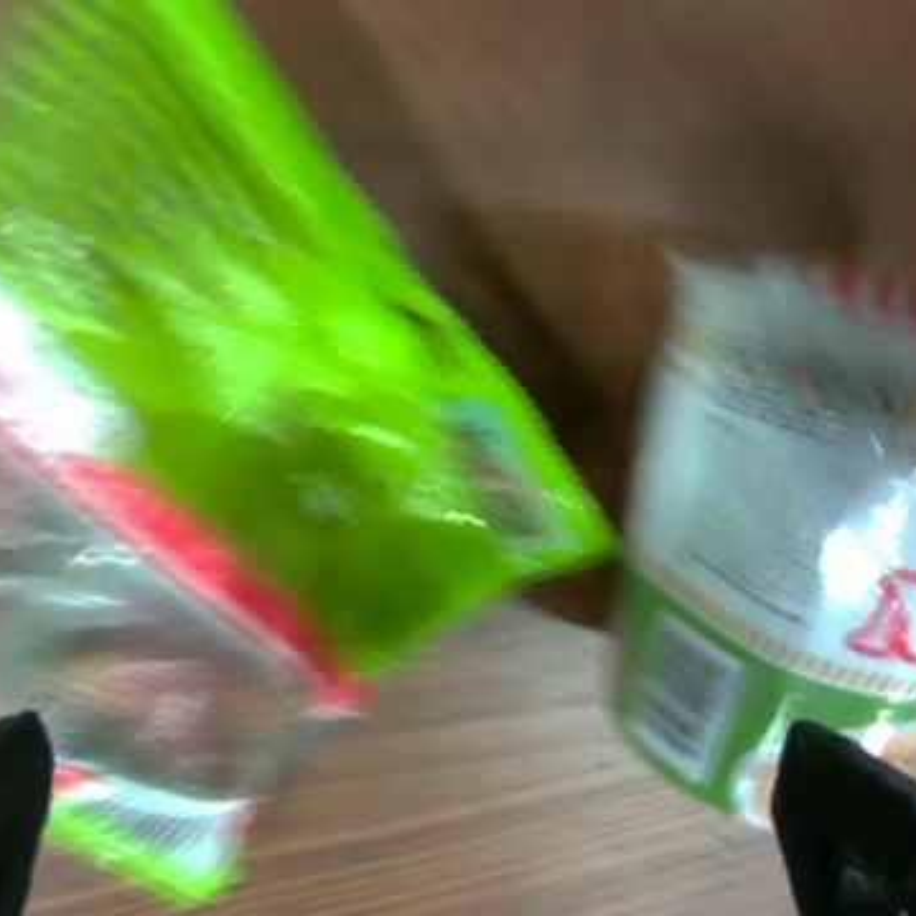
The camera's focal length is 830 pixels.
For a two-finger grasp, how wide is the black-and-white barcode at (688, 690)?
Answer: About 2.1 cm.
